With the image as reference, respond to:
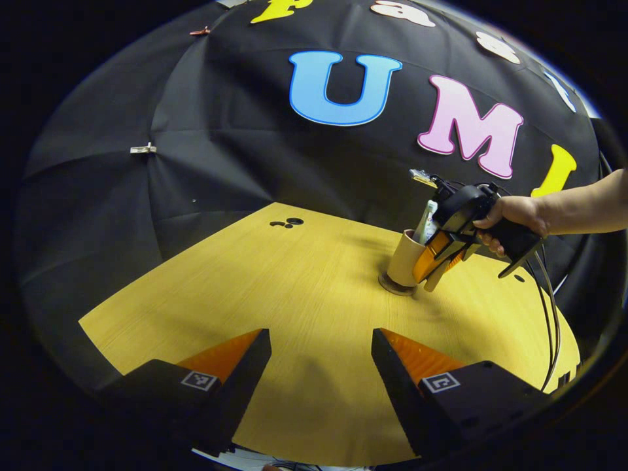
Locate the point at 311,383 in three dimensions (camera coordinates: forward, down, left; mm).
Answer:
(181, 189, 6)

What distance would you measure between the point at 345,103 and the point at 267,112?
0.235 meters

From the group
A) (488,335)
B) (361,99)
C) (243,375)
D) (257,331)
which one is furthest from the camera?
(361,99)

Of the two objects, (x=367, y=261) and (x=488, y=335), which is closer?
(x=488, y=335)

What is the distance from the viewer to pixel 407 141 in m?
0.500

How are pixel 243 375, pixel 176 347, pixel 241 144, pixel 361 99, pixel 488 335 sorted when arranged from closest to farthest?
pixel 243 375 < pixel 176 347 < pixel 488 335 < pixel 361 99 < pixel 241 144

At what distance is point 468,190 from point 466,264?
439 millimetres

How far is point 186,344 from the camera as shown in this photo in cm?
19.6

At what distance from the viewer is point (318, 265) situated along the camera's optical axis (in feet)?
1.383

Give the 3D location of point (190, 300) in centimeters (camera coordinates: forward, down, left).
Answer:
(26.8, 11.1, 19.2)

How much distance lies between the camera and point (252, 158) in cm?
60.8

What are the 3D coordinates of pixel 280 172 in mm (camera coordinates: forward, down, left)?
(634, -228, 108)

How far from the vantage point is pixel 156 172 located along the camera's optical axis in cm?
51.4

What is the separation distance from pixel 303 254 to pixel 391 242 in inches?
11.13

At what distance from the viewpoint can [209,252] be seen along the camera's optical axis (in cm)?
39.8

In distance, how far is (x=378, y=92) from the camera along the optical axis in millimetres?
432

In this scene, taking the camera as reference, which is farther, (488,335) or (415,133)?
(415,133)

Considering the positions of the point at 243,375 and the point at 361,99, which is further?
the point at 361,99

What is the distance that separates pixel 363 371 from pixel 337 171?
0.573 m

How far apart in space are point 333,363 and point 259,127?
26.81 inches

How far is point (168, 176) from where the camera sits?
54.3 cm

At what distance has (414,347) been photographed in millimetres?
109

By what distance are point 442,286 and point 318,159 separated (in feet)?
1.704
